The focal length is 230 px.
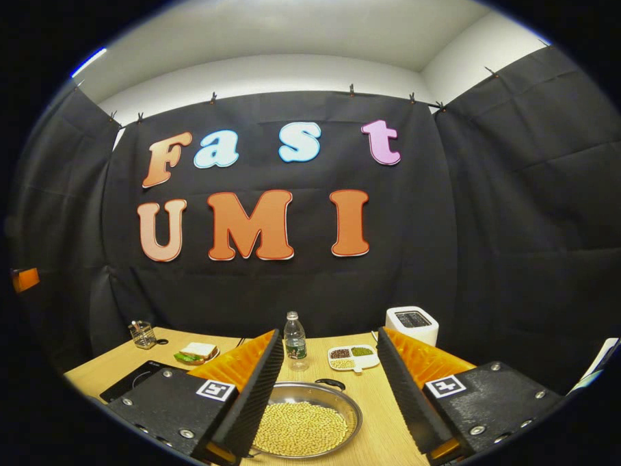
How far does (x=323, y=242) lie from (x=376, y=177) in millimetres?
361

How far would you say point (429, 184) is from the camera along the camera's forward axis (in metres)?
0.844

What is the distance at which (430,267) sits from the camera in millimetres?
822

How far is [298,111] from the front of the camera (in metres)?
0.862

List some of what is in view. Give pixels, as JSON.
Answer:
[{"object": "shallow steel pot", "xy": [348, 410]}, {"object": "water bottle", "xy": [295, 344]}, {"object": "white appliance", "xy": [412, 324]}]

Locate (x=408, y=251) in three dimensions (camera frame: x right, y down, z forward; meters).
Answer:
(0.385, 0.076, 0.825)

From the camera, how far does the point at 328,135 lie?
852mm

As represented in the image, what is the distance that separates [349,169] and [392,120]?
385 millimetres

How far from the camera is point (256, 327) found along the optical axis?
78.1 centimetres

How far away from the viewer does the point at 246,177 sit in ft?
2.716

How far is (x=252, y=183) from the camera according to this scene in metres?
0.826

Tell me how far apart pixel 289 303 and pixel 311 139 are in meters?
0.732

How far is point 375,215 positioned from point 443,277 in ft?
1.396

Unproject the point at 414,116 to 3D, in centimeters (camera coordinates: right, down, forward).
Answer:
(48.7, -65.3, 87.4)

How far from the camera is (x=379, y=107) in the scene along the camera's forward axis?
878mm
